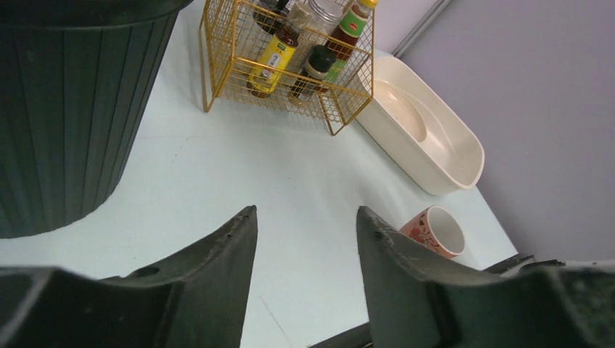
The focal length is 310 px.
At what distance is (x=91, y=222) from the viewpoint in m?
0.32

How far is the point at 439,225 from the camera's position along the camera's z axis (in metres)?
0.50

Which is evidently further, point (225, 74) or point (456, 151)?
point (456, 151)

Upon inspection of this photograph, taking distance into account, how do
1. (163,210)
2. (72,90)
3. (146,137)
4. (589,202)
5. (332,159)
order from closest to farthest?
(72,90), (163,210), (146,137), (332,159), (589,202)

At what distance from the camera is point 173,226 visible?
365mm

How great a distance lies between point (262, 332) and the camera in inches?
13.95

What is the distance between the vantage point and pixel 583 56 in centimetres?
69.2

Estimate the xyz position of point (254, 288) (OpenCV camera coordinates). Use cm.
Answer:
(-6.7, 13.8, 37.6)

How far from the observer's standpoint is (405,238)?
0.10m

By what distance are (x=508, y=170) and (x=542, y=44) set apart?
31.4 centimetres

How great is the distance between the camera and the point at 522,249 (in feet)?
2.62

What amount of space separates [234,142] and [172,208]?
0.15 metres

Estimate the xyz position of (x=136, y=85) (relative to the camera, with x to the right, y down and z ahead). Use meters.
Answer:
(-0.119, -0.061, 0.212)

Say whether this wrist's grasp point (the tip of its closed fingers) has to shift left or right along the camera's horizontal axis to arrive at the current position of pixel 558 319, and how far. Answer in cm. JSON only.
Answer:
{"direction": "right", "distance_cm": 2.9}

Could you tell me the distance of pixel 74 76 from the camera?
161mm

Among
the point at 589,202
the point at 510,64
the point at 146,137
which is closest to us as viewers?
the point at 146,137

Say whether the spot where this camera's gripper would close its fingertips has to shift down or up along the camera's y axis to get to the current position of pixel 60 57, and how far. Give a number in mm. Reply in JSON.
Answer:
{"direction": "up", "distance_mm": 75}

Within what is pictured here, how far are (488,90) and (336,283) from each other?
2.363ft

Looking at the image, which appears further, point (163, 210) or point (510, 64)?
point (510, 64)

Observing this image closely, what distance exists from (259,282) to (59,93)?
29.0 cm

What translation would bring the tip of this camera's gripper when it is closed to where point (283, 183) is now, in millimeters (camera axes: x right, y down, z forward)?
(-40, -4, 339)

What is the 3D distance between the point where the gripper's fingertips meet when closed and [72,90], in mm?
144

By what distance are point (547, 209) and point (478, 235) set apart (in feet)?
0.68

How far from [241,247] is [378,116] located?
567mm

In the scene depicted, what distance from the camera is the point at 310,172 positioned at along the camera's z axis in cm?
53.3

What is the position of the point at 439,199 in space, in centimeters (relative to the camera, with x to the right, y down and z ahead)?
(29.5, 5.8, 70.6)

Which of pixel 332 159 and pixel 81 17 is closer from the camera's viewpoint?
pixel 81 17
